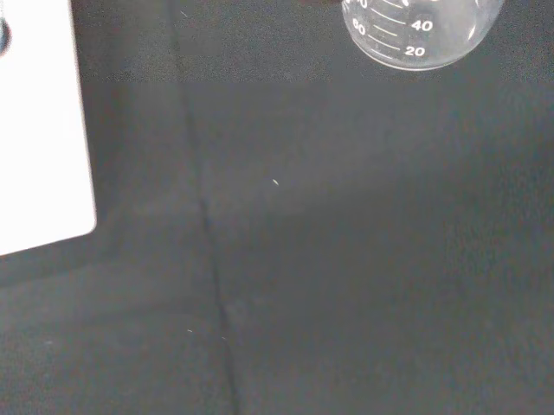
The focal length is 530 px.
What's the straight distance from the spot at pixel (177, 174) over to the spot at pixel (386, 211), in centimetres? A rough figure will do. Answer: 13 cm
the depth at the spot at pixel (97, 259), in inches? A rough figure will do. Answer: 13 in
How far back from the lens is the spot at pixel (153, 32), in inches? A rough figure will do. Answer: 14 in
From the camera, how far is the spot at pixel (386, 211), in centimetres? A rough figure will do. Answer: 31 cm
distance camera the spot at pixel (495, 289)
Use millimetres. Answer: 290 mm
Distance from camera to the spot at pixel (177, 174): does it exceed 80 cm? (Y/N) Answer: N
